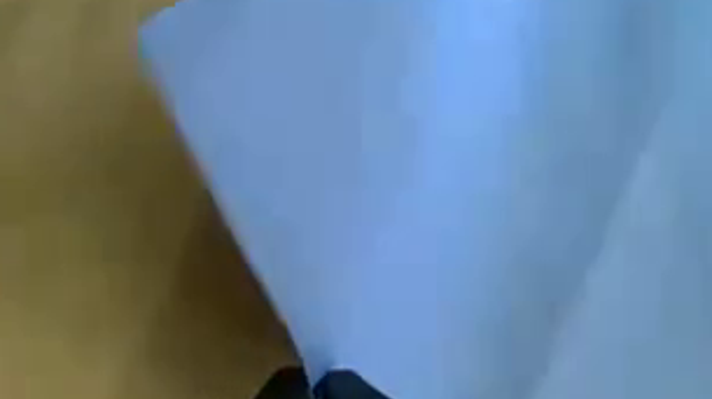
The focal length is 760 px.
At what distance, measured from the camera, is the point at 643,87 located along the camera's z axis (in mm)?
169

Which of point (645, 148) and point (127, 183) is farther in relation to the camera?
point (645, 148)

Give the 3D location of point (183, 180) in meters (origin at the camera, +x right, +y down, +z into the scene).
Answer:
(-0.029, -0.003, 0.127)

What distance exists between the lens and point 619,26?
16.7cm

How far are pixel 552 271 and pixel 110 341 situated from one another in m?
0.088

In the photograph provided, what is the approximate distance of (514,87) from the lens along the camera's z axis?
15.5cm

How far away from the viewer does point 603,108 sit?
16.4cm

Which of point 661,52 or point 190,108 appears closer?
point 190,108

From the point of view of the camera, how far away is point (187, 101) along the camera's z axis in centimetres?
12.8

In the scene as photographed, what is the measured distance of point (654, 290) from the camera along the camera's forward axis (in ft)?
0.551

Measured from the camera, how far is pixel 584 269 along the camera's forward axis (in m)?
0.161

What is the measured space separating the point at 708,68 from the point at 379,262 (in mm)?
88

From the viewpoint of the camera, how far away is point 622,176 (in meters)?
0.165

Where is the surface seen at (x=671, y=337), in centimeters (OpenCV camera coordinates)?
(6.6, 3.0, 17.0)

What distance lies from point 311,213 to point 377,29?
0.036 m

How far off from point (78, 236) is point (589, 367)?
0.105m

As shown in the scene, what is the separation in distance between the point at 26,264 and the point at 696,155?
139mm

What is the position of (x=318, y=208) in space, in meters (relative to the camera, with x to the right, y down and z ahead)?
(-0.007, 0.002, 0.136)

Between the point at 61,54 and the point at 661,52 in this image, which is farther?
the point at 661,52

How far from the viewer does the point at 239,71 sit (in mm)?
132
